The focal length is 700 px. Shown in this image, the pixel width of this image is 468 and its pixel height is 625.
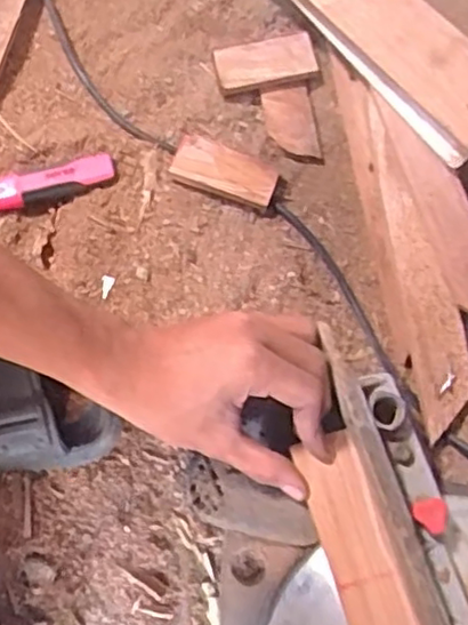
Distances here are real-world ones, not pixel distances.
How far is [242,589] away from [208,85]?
0.364 metres

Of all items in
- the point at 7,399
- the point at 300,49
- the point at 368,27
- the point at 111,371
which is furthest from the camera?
the point at 300,49

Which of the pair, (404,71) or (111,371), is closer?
(111,371)

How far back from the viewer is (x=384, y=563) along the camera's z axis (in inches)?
15.93

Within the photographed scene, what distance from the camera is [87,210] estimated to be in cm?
52.1

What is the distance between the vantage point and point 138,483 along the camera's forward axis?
0.468 metres

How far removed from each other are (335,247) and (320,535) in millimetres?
205

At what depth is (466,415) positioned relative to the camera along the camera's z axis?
47.9 cm

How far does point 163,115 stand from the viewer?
21.30 inches

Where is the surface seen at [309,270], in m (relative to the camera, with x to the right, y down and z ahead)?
(0.054, -0.031, 0.504)

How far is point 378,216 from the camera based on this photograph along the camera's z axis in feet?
1.650

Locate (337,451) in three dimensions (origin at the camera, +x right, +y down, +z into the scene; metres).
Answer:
(0.060, 0.081, 0.420)

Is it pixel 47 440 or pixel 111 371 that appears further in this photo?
pixel 47 440

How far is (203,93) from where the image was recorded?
0.543m

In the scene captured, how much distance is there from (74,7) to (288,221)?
0.271 meters

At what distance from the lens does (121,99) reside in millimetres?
546

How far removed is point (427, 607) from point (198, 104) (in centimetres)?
37.6

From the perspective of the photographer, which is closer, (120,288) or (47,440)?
(47,440)

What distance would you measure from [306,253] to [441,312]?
0.101 metres

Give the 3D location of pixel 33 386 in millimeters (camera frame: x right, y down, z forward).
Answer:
(-124, 46, 431)

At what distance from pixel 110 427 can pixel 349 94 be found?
0.987ft

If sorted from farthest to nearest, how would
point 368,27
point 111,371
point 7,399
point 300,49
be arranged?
1. point 300,49
2. point 368,27
3. point 7,399
4. point 111,371

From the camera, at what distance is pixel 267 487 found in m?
0.421
